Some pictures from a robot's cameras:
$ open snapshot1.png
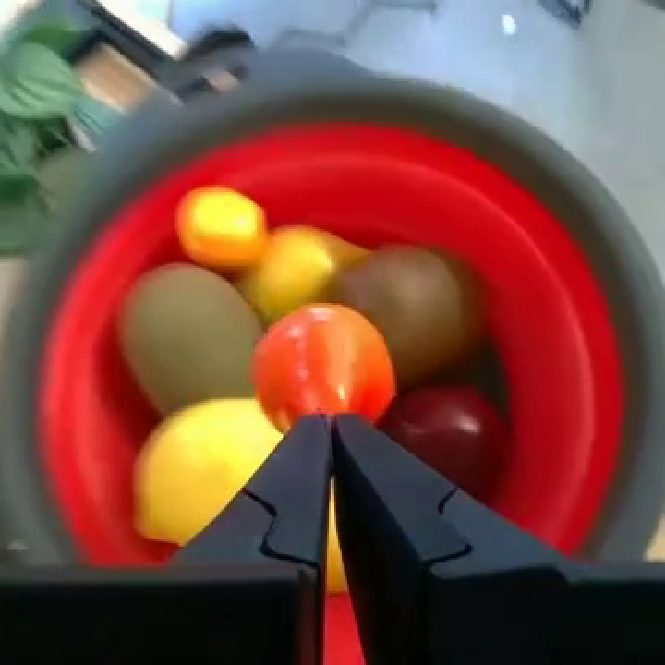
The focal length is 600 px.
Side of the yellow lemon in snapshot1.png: left.
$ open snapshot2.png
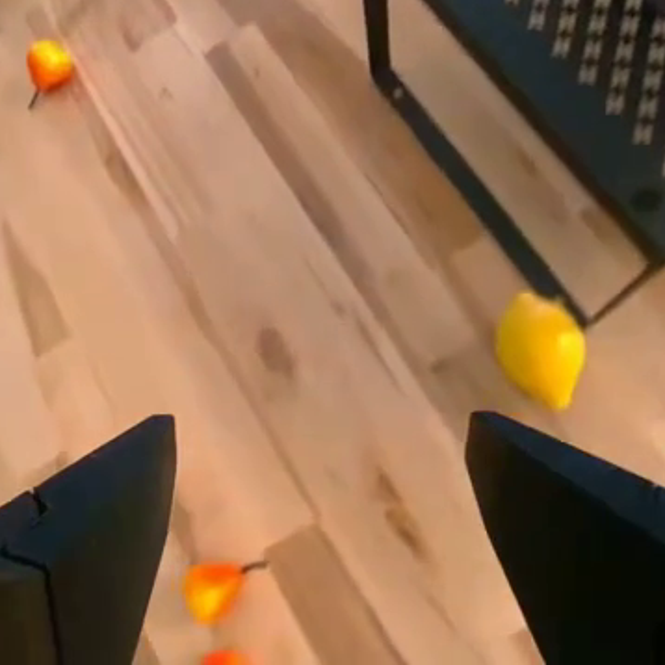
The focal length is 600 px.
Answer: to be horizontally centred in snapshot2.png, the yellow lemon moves left.
